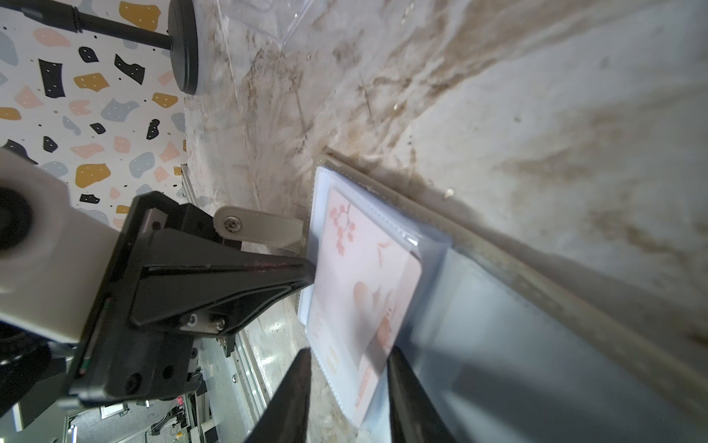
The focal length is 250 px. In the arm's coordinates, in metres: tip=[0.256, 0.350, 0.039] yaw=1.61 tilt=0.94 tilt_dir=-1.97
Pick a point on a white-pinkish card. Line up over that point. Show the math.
White-pinkish card: at (367, 275)
Where the gripper would land: (363, 354)
Gap right in the picture ~ 0.003 m
Gap up in the picture ~ 0.031 m
Picture right, in the arm's axes = (cos(yaw), sin(yaw)) = (cos(1.61), sin(1.61)) = (-0.039, 0.999)
Picture up, in the arm's axes = (-sin(yaw), cos(yaw)) = (-0.999, -0.039)
Move = gap right * picture right + gap up * picture up = 0.003 * (-0.039, 0.999) + 0.031 * (-0.999, -0.039) = (-0.031, 0.002) m
New position = tip + move = (0.256, 0.350) + (-0.031, 0.002) = (0.225, 0.352) m
Distance to move = sqrt((-0.031)**2 + 0.002**2) = 0.031 m
Lined up before the move (within 0.02 m)? 0.031 >= 0.02, so no
